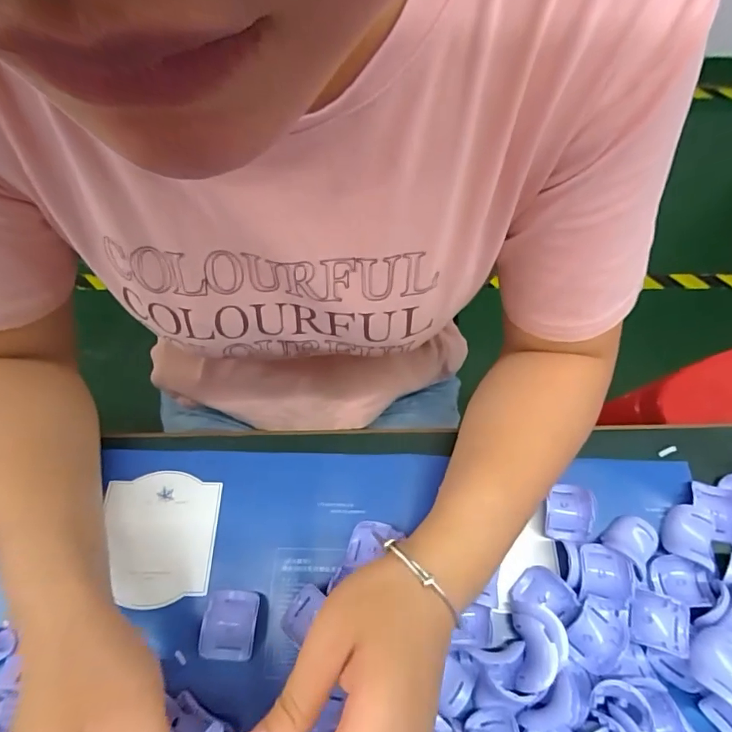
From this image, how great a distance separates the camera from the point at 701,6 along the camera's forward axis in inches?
6.77

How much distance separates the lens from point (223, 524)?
310mm

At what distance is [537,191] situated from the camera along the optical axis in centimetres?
22.7

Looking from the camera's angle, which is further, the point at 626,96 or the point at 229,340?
the point at 229,340

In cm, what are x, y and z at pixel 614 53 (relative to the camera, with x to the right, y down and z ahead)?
(9.5, -12.0, 17.7)

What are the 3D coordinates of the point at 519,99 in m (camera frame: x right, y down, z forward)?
(0.064, -0.111, 0.192)

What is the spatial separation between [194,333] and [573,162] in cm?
21.9

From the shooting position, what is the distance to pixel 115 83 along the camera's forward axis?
7.6 centimetres

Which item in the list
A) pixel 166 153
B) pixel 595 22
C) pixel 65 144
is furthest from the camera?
pixel 65 144

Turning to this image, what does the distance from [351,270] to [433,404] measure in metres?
0.26

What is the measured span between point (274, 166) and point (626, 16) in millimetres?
150

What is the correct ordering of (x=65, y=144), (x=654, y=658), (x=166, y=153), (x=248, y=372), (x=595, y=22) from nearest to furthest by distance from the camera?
(x=166, y=153)
(x=595, y=22)
(x=65, y=144)
(x=654, y=658)
(x=248, y=372)

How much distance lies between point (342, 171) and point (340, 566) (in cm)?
23.4

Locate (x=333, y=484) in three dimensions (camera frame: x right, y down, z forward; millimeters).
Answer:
(-24, 85, 333)

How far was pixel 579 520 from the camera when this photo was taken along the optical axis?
1.015 ft

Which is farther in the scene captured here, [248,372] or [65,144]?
[248,372]

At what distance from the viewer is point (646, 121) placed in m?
0.20

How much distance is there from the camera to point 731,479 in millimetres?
330

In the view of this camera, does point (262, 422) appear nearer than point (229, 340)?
No

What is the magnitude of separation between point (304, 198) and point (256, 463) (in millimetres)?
193

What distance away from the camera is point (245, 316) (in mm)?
271

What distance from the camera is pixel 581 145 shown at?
0.20 m

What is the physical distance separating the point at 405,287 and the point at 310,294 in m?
0.05
